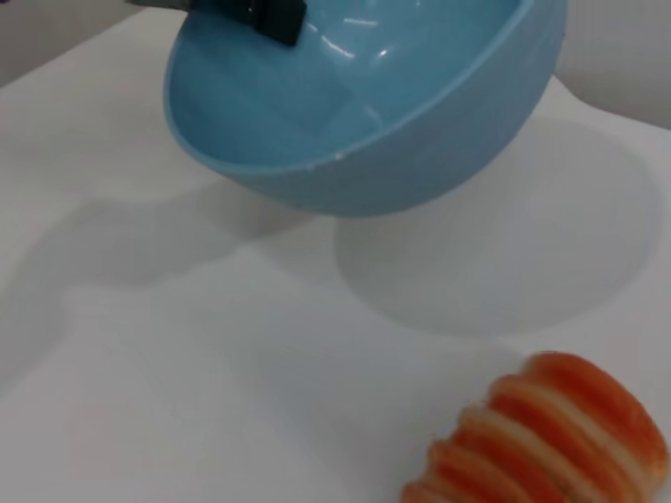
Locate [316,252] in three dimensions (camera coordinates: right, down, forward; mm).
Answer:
(-13, -1, 315)

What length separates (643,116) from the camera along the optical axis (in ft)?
1.22

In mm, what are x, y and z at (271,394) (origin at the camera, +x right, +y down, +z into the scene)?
(-30, 58, 262)

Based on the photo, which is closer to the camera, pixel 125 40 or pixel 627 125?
pixel 627 125

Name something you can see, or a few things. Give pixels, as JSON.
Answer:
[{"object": "bread", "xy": [556, 439]}]

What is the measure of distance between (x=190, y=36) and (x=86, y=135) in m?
0.23

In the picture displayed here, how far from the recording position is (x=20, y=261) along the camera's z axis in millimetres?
356

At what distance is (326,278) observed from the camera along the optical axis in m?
0.30

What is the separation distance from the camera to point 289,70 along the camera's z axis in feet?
0.84

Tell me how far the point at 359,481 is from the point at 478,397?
2.16 inches

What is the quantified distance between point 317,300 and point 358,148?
0.470ft

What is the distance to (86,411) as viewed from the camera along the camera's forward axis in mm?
275

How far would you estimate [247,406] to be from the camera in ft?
0.85

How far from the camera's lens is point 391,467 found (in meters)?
0.23

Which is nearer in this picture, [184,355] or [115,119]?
[184,355]

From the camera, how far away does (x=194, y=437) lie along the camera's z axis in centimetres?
25.5

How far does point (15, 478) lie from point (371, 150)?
20.7 cm

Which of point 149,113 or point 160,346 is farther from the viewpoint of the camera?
point 149,113
